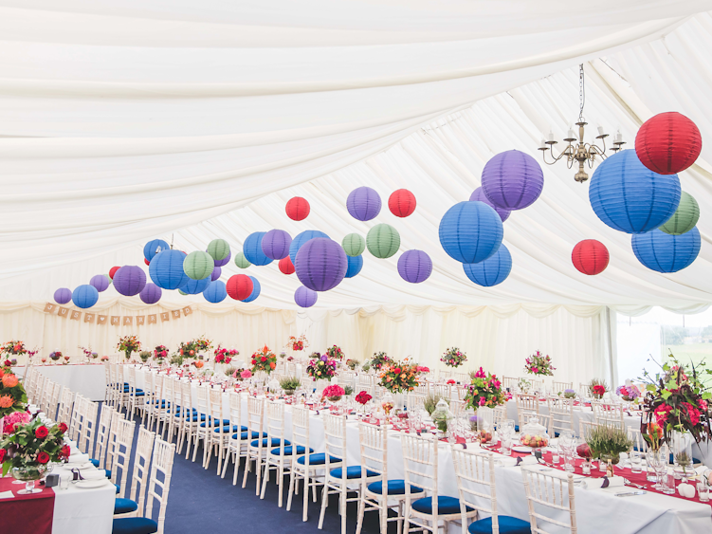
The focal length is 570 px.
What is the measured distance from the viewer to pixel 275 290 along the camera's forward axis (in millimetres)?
15371

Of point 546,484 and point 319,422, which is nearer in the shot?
point 546,484

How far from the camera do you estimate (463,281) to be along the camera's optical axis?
10.9 meters

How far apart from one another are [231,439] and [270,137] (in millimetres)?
5052

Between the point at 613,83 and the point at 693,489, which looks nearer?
the point at 693,489

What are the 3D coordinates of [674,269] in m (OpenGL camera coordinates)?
(2.81, -0.03, -4.95)

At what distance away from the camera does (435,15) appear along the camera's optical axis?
2.27 metres

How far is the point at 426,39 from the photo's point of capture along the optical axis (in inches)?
100.0

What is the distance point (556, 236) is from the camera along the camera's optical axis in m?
8.33

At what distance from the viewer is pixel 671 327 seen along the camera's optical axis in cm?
1069

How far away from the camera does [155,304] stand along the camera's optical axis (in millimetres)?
17729

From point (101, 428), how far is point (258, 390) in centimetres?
319

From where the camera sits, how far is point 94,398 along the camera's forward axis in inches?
556

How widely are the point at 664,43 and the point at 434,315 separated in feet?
35.6

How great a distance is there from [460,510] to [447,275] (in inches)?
261

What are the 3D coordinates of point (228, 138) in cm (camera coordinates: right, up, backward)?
(-72, 73, -330)

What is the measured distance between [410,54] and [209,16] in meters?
1.15

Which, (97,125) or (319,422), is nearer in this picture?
(97,125)

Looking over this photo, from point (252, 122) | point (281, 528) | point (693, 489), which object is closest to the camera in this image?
point (252, 122)

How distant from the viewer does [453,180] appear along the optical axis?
862cm

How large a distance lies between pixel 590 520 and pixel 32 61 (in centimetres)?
404

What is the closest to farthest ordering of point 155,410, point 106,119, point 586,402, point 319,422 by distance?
point 106,119
point 319,422
point 586,402
point 155,410

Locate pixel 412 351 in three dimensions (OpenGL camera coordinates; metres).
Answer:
(1.60, -2.36, -15.99)
